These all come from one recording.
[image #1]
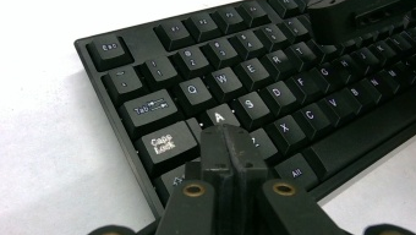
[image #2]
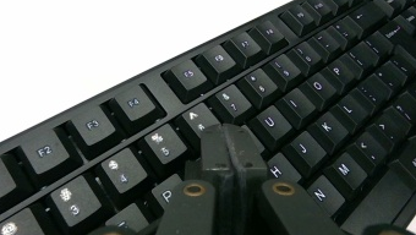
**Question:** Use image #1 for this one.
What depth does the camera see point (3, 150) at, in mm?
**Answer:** I'd say 119 mm.

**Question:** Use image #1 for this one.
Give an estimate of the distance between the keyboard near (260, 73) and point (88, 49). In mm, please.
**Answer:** It's about 91 mm.

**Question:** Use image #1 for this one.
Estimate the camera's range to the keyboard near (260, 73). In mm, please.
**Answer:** I'd say 148 mm.

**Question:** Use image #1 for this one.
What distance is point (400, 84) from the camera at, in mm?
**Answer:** Around 170 mm.

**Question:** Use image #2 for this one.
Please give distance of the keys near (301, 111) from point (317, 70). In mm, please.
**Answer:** I get 36 mm.

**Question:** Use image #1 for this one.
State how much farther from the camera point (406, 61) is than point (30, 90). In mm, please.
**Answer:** I'd say 45 mm.

